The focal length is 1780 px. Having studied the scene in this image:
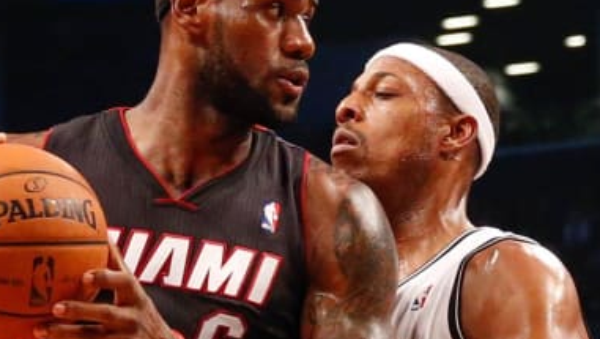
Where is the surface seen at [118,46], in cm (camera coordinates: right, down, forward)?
(-267, -181, 2635)

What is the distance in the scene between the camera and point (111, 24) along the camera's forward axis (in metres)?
25.6

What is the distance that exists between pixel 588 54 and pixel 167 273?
2208 cm

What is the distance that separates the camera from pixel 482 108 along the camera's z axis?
546 centimetres

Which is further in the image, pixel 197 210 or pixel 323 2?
pixel 323 2

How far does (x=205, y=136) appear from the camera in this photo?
157 inches

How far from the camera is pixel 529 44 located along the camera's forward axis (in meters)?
25.7

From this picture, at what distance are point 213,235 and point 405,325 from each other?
3.90 ft

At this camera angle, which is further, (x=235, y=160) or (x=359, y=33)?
(x=359, y=33)

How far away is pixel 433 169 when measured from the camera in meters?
5.35

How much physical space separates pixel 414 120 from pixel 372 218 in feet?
4.92

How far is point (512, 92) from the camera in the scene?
25769 millimetres

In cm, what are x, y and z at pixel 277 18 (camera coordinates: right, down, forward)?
(-5, -33, 391)

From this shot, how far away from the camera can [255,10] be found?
3.90 metres

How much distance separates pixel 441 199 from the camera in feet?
17.6

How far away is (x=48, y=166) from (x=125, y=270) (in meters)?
0.32

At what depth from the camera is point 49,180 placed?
3.34m

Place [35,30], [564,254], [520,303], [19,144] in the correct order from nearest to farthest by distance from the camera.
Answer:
[19,144] → [520,303] → [564,254] → [35,30]

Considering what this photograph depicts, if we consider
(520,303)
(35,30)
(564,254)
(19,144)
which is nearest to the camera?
(19,144)

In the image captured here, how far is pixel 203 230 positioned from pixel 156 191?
5.9 inches

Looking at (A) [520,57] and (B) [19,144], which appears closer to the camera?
(B) [19,144]

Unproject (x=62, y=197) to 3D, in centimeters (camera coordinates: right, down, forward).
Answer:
(-44, 5, 329)

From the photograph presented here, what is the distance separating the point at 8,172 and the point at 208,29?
2.52ft
